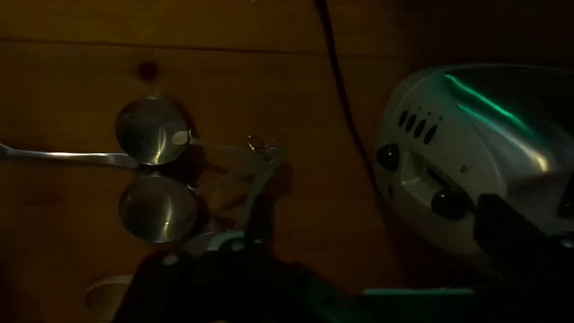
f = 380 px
What is the depth value of pixel (167, 1)? About 0.323 m from the camera.
Pixel (160, 87) — depth? Its depth is about 0.349 m.
Tell me the distance from the viewpoint to pixel (77, 203). That's 0.384 m.
Does the camera see pixel (31, 46) from a shorter distance than pixel (541, 174)? True or false? false
Quick sanity check: pixel (120, 48) more than 0.15 m out from the camera? True or false? true
What's the distance to pixel (470, 68) from the camera position? Estimated at 0.316 m.
How far from pixel (541, 174) is pixel (77, 203)? My estimate is 0.399 m.
